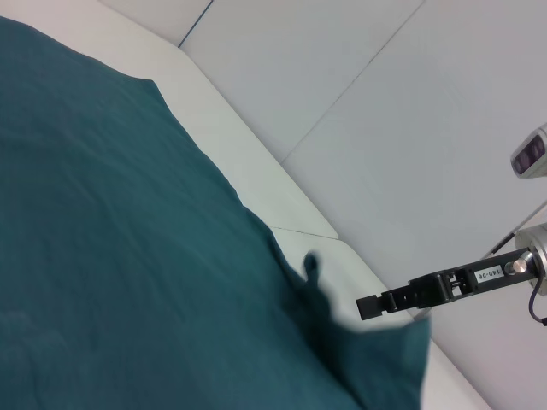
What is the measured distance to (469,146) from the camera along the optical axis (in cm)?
78.6

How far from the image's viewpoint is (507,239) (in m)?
0.754

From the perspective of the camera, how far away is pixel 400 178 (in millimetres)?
846

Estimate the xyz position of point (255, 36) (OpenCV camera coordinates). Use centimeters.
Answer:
(-2.3, -33.6, 101.9)

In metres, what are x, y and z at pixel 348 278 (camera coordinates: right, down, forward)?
(0.117, 0.101, 0.754)

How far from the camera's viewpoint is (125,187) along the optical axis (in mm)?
489

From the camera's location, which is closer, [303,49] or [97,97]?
[97,97]

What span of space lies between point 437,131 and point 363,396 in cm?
47.0

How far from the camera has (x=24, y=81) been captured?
1.665ft

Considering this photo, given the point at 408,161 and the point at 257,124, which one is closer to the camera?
the point at 408,161

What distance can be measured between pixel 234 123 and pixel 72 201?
581mm

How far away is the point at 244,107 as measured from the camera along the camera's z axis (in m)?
1.034

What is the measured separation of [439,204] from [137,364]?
60.4 centimetres

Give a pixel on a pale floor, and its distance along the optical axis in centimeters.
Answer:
(385, 102), 86.3 centimeters

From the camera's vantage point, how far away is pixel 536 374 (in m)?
0.730

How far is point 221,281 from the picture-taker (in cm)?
47.9

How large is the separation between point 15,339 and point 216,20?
929mm

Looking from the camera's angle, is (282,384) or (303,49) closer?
(282,384)
